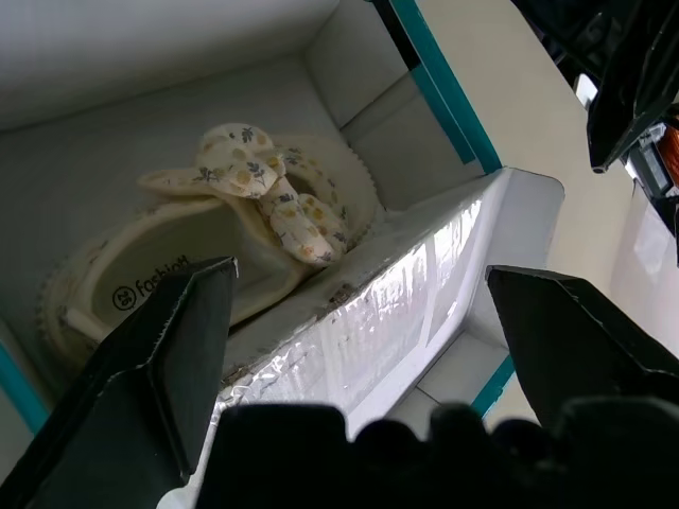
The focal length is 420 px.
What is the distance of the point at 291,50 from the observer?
23.7 centimetres

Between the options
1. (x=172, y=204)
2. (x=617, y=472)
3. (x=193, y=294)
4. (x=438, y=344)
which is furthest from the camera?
(x=438, y=344)

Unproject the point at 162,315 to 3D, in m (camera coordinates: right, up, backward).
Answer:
(-0.028, -0.010, -0.067)

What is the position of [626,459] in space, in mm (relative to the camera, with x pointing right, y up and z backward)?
(32, -23, -46)

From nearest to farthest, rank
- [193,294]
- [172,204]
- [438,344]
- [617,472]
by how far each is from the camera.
1. [617,472]
2. [193,294]
3. [172,204]
4. [438,344]

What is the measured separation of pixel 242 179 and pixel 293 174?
0.050 metres

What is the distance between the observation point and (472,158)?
20.9cm

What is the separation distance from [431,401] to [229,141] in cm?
17.4

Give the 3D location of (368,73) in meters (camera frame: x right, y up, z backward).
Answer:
(0.017, 0.094, -0.220)

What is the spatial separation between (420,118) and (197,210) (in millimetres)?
123

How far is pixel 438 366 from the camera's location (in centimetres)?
25.5

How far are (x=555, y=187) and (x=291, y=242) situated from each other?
0.142m

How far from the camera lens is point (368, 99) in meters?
0.228

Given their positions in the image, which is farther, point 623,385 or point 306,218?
point 306,218

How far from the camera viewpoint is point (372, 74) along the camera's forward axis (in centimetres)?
21.9

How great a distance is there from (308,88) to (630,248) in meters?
0.458

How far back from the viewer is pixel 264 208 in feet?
0.546

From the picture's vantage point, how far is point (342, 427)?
0.172 ft

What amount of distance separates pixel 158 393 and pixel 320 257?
0.383ft

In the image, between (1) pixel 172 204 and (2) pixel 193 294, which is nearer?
(2) pixel 193 294

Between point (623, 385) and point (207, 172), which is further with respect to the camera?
point (207, 172)

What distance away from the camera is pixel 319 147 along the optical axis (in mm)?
217

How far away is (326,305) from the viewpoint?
147 millimetres
